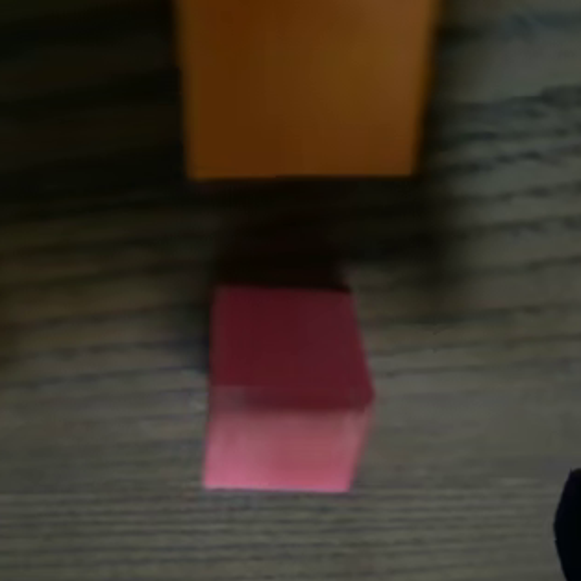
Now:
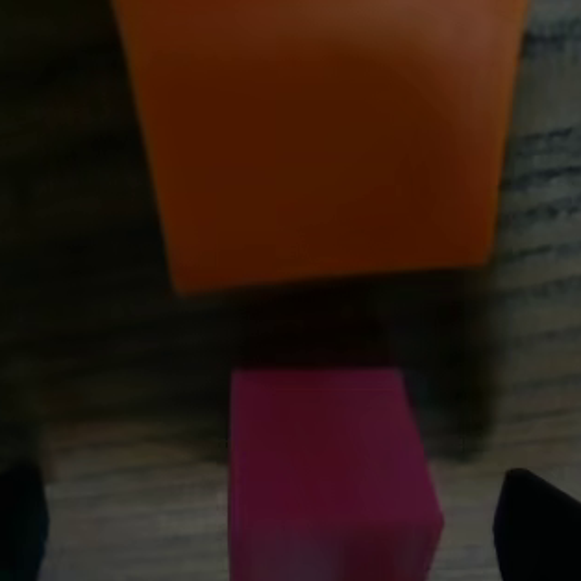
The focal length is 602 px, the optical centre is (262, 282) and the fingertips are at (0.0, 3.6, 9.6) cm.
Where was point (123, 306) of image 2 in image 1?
[131, 221]
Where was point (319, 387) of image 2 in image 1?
[283, 300]
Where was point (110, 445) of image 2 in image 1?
[107, 348]
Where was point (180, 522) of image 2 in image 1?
[158, 428]
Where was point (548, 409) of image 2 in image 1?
[467, 340]
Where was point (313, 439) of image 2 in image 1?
[278, 334]
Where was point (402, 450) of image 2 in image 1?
[347, 350]
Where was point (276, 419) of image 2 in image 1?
[249, 319]
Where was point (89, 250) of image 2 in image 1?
[109, 169]
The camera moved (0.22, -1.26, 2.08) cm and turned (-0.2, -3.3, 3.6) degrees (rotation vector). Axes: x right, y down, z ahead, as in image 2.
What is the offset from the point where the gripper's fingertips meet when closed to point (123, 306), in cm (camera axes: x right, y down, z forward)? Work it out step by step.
Match in image 1: (131, 221)
Lens distortion: small
Without the rotation = (131, 221) rotated by (0.2, 3.3, -3.6) degrees = (163, 227)
Parallax in y = 227 - 306 = -79 px
Pixels from centre = 227 - 282 = -55 px
Depth = (focal length * move down - pixels from centre * move ahead) / parallax = (602 * (-1.26) - (-55) * 2.08) / (-79) = (-758.52 - (-114.4)) / (-79) = -644.12 / (-79) = 8.2 cm
Right of the camera = (x - centre x) * depth / focal length = (123 - 262) * 8.2 / 602 = -1.9 cm
Down from the camera = (y - centre y) * depth / focal length = (306 - 282) * 8.2 / 602 = 0.3 cm
From the fingertips = (right, down, depth) - fingertips = (-1.9, 0.3, 8.2) - (0.0, 3.6, 9.6) = (-1.9, -3.3, -1.4) cm
Between the fingers? no
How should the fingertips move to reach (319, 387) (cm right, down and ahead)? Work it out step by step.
Match in image 1: (283, 300)
Lens distortion: small
Without the rotation = (283, 300) rotated by (0.2, 3.3, -3.6) degrees = (319, 296)
Parallax in y = 296 - 387 = -91 px
Pixels from centre = 296 - 282 = 14 px
Depth = (focal length * move down - pixels from centre * move ahead) / parallax = (602 * (-1.26) - 14 * 2.08) / (-91) = (-758.52 - 29.12) / (-91) = -787.64 / (-91) = 8.7 cm
Right of the camera = (x - centre x) * depth / focal length = (319 - 262) * 8.7 / 602 = 0.8 cm
Down from the camera = (y - centre y) * depth / focal length = (387 - 282) * 8.7 / 602 = 1.5 cm
From the fingertips = (right, down, depth) - fingertips = (0.8, 1.5, 8.7) - (0.0, 3.6, 9.6) = (0.8, -2.1, -0.9) cm
Between the fingers? no
